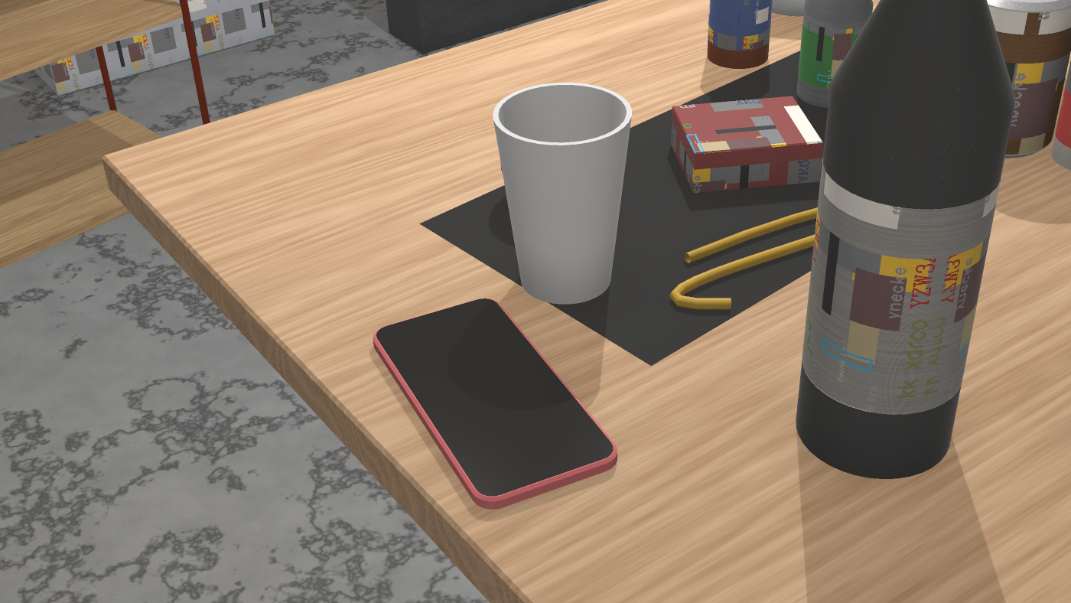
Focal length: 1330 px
**Work out which of the box located at (745, 144) and the point at (88, 542) is closer to the camera.**
box located at (745, 144)

**what depth is the phone located at (493, 403) at
I need it in millimetres. Leave out the unit.**
682

**What's the depth of the cup located at (564, 184) in this frame, in millimetres? Leave out the unit.**
713

